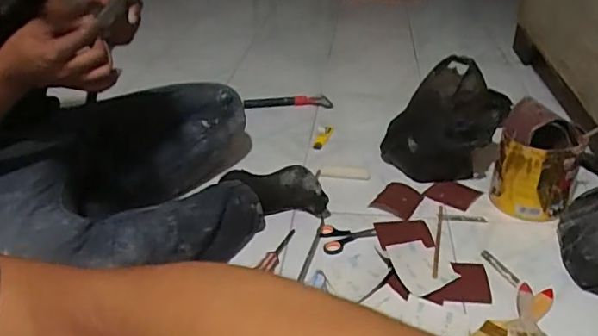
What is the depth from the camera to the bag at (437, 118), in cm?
109.0
